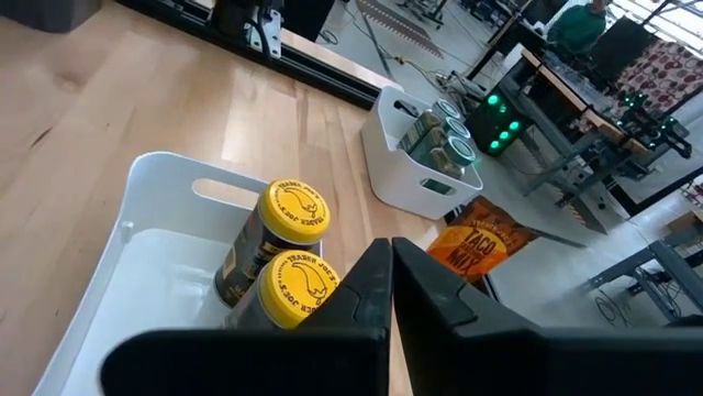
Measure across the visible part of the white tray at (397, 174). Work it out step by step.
True span: about 19.8 cm
Edge pixels: (371, 109), (448, 212)
Span in pixels = sqrt((448 - 371)^2 + (212 - 109)^2) = 129 px
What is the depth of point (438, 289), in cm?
7.3
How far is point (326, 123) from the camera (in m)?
0.560
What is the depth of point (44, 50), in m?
0.363
